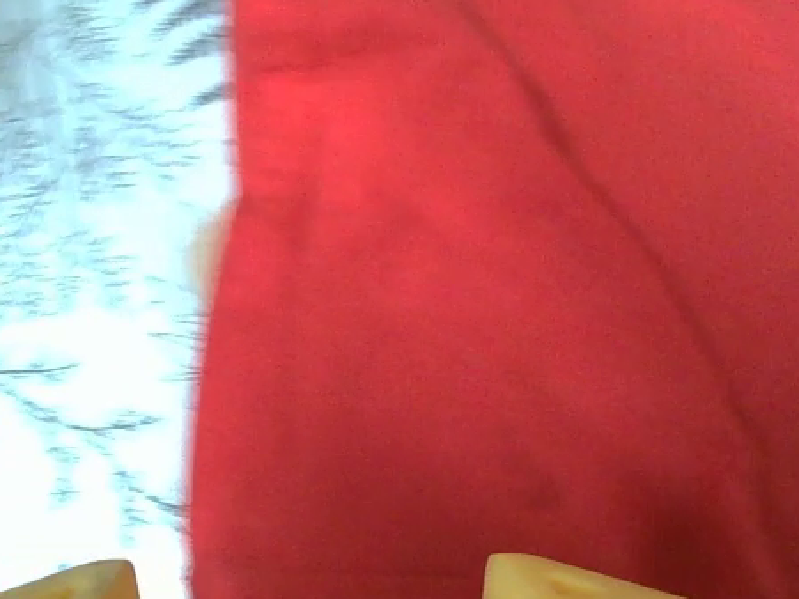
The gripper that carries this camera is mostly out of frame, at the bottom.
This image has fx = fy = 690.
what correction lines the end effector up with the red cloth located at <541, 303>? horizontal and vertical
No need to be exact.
Shift 59 mm to the right and 3 mm up.
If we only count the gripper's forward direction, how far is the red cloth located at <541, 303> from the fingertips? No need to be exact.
About 90 mm, forward only.
